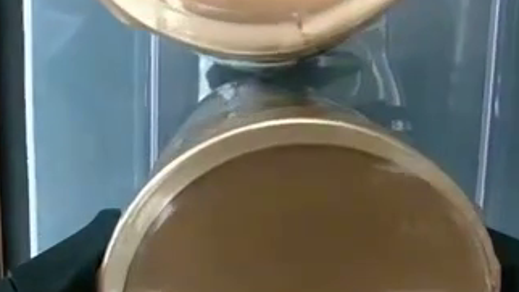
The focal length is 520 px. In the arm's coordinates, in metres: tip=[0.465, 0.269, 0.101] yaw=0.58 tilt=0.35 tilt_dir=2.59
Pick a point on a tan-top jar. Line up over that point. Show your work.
Tan-top jar: at (297, 286)
Spot straight below the gripper: (277, 235)
Offset right in the image ≈ 0.005 m
Offset up in the image ≈ 0.000 m
Image right, in the arm's axes = (cos(yaw), sin(yaw)) = (cos(0.58), sin(0.58)) = (0.836, 0.548)
Image up, in the arm's axes = (-sin(yaw), cos(yaw)) = (-0.548, 0.836)
Move = offset right * image right + offset up * image up = 0.005 * (0.836, 0.548) + 0.000 * (-0.548, 0.836) = (0.004, 0.003) m
Target = tip + move = (0.465, 0.269) + (0.004, 0.003) = (0.469, 0.272) m
Distance to move = sqrt(0.004^2 + 0.003^2) = 0.005 m
Already lined up (within 0.02 m)? 0.005 < 0.02, so yes
